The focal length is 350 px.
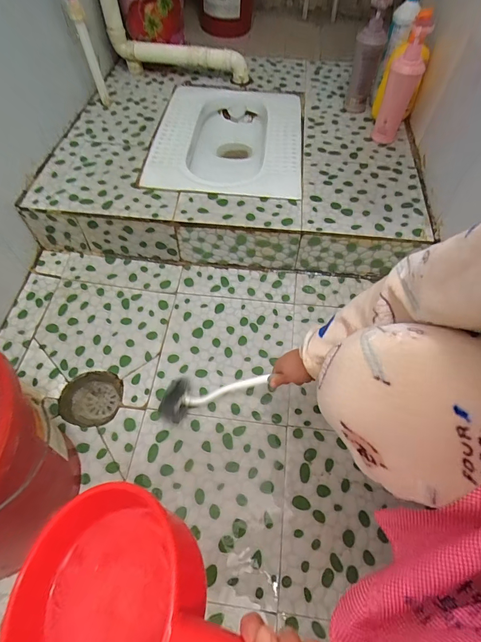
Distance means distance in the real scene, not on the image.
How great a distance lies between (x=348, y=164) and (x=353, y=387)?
81.7 centimetres

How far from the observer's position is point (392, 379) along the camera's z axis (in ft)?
1.063

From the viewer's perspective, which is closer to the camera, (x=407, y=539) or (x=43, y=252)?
(x=407, y=539)

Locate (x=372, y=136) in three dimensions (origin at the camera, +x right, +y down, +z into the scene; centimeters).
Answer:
(38.6, -54.0, 101.9)

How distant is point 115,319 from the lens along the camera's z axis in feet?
2.778

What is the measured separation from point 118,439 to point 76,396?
172 millimetres

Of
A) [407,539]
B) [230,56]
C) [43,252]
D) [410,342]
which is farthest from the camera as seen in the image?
[230,56]

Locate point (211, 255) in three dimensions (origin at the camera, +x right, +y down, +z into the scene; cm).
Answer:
(-7.4, -17.0, 89.6)

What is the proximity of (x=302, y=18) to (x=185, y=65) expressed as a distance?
3.166 ft

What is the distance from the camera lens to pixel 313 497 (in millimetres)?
654

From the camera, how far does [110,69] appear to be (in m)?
1.083

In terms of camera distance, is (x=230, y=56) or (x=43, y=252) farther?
(x=230, y=56)

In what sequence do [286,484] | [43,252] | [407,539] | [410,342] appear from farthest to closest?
1. [43,252]
2. [286,484]
3. [407,539]
4. [410,342]

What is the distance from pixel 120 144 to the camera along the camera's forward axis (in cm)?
93.8

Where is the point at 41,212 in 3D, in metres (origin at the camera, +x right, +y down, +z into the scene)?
(-0.466, -0.254, 0.812)

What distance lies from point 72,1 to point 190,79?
37.5 cm

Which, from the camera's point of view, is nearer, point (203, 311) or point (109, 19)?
point (203, 311)

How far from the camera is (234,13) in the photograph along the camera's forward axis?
4.901ft

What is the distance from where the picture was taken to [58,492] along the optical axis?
59.4 centimetres

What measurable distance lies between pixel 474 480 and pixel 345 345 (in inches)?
6.65

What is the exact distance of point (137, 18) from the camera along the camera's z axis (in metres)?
1.001

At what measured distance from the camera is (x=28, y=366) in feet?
2.563

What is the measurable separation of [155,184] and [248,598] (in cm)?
87.7
